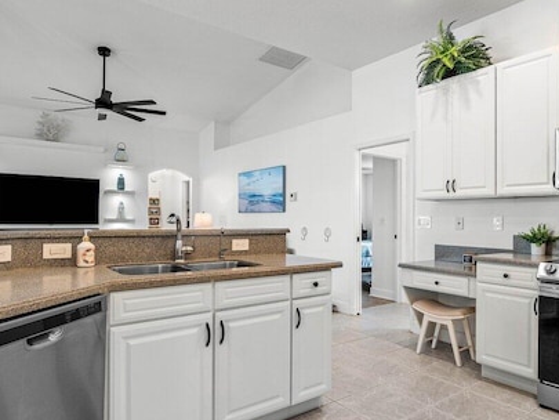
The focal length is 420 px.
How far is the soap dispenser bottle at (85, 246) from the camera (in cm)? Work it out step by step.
Endpoints: (85, 230), (85, 267)
Physical size ≈ 20.1 cm
Size in the image = 267 - 230 = 37 px
Distance from the camera = focal length × physical size / size in the image = 420 × 20.1 / 37 = 228.2 cm
